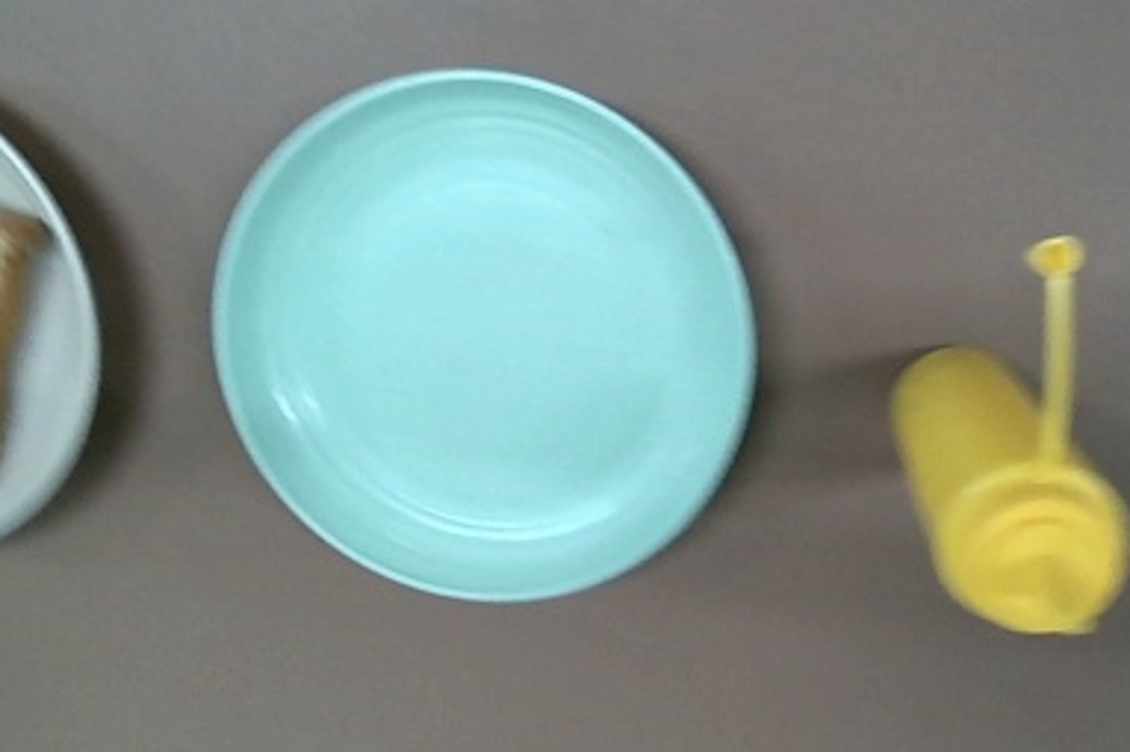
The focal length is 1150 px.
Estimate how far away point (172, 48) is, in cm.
42.4
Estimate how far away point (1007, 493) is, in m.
0.29
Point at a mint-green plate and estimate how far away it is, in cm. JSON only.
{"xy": [488, 311], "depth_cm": 43.5}
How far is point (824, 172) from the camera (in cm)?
41.6
